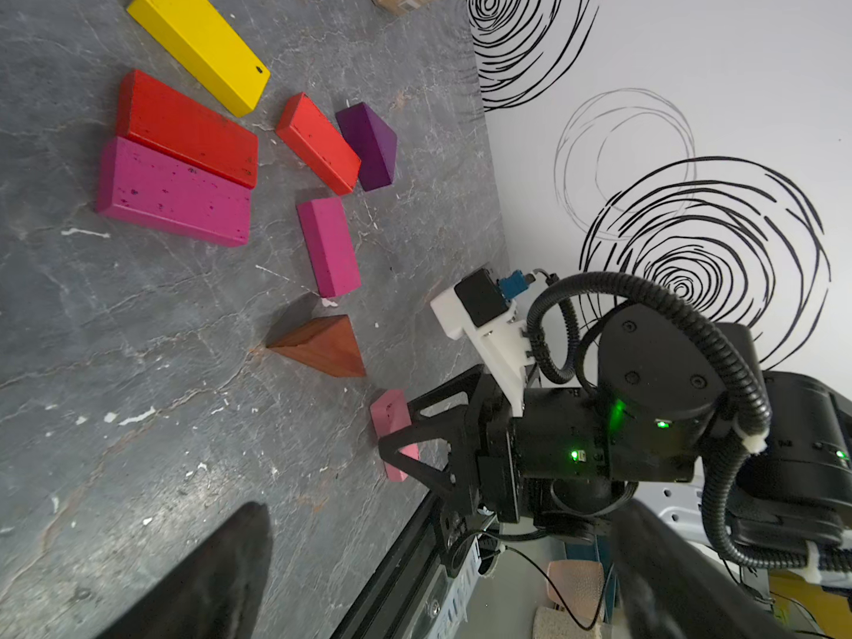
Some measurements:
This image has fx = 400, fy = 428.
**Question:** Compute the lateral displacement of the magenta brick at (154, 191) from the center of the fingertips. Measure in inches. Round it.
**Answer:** 5 inches to the left.

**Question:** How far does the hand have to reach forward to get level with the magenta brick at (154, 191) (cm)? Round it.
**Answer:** 11 centimetres.

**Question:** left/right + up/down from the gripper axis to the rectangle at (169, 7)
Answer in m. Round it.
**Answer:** 0.12 metres to the left, 0.12 metres up.

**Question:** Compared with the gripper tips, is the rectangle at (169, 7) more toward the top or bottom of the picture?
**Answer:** Top.

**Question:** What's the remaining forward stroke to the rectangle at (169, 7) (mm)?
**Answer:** 157 millimetres.

